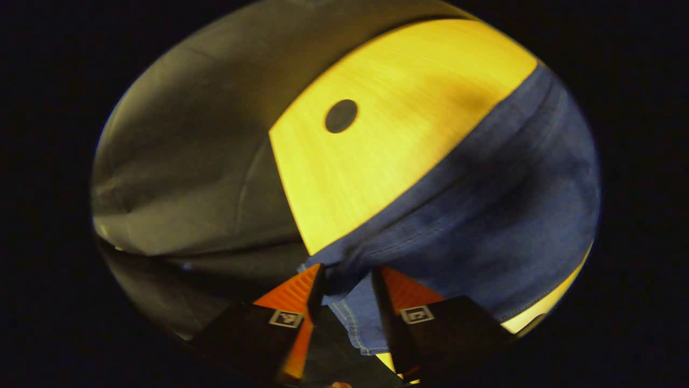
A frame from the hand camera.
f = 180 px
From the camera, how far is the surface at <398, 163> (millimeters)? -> around 129 mm
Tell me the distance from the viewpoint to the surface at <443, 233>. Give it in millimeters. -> around 104 mm
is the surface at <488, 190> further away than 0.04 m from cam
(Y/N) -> Y
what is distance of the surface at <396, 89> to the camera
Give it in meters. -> around 0.131 m
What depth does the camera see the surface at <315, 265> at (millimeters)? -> around 135 mm
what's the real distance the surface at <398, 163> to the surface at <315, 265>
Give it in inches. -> around 4.6 in
